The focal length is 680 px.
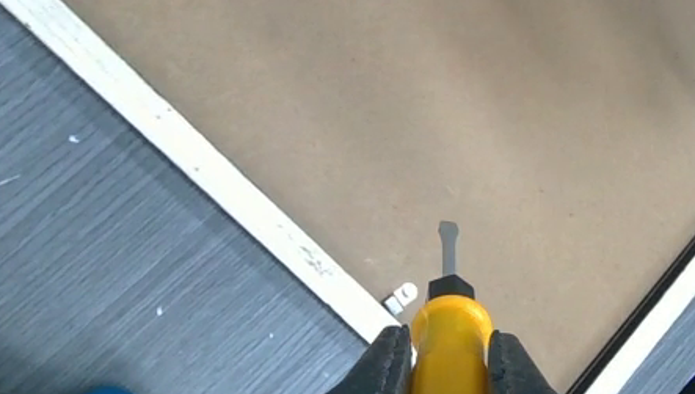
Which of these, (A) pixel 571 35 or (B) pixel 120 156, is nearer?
(B) pixel 120 156

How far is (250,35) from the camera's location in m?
0.282

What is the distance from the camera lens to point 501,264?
0.308 meters

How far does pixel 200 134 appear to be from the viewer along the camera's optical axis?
279 mm

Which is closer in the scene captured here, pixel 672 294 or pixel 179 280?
pixel 179 280

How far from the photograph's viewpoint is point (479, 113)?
30.4 cm

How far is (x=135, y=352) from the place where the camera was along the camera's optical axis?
0.929 ft

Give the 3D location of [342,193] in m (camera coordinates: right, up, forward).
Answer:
(-0.001, 0.001, 0.291)

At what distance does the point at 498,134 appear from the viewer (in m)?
0.307

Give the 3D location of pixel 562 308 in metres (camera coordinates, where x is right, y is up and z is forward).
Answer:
(0.104, -0.054, 0.316)

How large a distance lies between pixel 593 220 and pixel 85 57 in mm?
227

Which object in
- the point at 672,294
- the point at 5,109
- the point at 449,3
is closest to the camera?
the point at 5,109

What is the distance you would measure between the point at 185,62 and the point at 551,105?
0.160 metres

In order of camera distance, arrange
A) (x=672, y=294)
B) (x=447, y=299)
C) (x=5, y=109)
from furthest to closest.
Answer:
(x=672, y=294) > (x=5, y=109) > (x=447, y=299)

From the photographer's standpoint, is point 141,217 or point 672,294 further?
point 672,294

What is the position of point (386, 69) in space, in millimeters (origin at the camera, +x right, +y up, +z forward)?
(18, 53, 295)

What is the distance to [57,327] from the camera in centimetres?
27.7

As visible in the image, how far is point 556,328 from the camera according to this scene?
315mm

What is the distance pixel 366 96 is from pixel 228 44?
0.058 meters

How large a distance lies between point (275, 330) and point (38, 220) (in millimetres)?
99

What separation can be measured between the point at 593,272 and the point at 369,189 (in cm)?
12.1

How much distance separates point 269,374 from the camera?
0.295 m

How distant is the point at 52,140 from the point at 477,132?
6.70 inches
